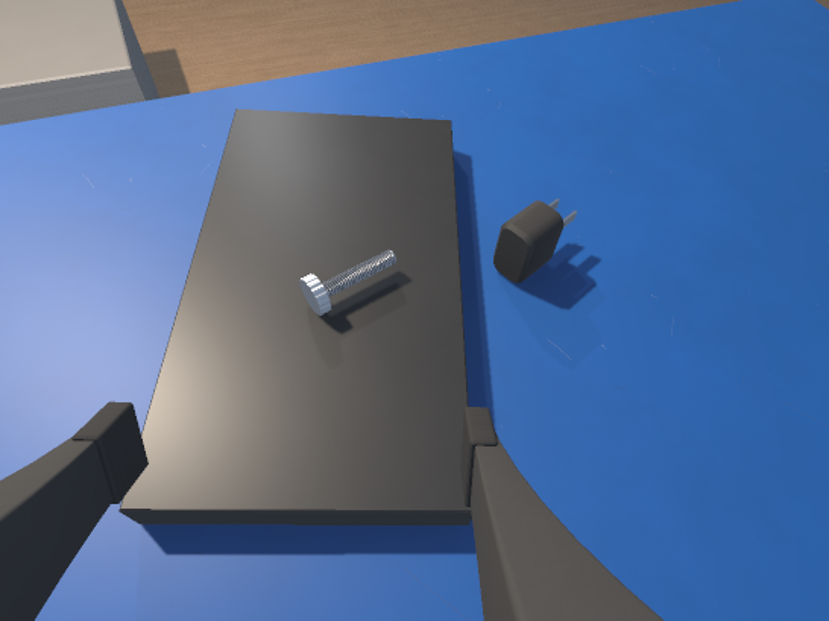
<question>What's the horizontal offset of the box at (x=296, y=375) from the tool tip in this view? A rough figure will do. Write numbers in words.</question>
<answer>Left: one inch.</answer>
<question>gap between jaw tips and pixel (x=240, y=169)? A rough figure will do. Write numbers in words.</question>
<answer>Nine inches.</answer>
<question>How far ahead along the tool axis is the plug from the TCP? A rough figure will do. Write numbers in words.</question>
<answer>Six inches.</answer>
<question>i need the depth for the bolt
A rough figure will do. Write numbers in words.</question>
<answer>Ten inches.</answer>
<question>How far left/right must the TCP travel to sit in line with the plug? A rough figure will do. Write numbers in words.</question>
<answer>Right: three inches.</answer>
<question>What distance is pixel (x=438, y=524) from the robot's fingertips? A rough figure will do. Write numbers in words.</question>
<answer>Four inches.</answer>
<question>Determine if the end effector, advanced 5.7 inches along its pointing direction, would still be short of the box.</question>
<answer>No.</answer>
